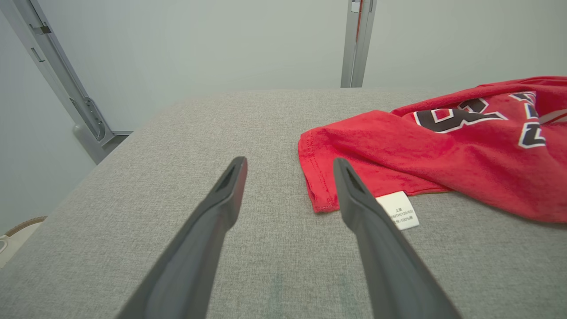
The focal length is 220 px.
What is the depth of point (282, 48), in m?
0.684
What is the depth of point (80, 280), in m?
0.164
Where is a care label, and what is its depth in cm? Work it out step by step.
Location: (394, 202)
Endpoints: (389, 194), (408, 227)
Span in pixels = sqrt((408 - 389)**2 + (227 - 194)**2) = 38 px
True span ~ 3.1 cm
Depth = focal length * true span / span in pixels = 220 * 3.1 / 38 = 17.9 cm
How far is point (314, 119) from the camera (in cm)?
31.8
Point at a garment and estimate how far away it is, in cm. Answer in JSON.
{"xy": [473, 142], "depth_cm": 20.7}
